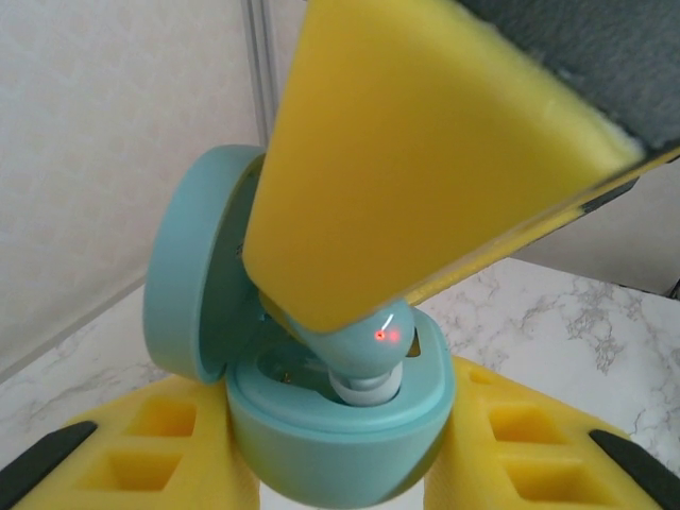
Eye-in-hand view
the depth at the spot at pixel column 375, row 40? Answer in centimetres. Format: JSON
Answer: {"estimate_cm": 3.6}
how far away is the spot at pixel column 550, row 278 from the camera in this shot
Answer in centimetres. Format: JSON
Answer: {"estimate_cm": 60.4}
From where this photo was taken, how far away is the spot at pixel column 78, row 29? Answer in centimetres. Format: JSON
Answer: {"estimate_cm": 47.0}
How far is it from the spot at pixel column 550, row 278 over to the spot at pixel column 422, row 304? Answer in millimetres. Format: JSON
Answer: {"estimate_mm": 203}
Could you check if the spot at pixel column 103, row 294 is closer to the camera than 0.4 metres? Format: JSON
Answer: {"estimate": false}
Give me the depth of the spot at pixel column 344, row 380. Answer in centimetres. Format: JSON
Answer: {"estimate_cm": 6.1}
